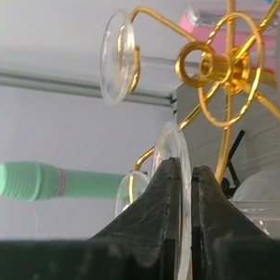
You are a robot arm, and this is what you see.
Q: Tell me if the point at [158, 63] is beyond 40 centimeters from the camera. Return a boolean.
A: true
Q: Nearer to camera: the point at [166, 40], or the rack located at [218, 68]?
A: rack located at [218, 68]
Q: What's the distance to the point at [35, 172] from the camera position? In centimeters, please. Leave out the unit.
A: 47
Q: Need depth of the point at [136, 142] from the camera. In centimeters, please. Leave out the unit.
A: 100
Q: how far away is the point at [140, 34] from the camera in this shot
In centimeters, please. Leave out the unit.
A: 76
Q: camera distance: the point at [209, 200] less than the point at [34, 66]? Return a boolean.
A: true
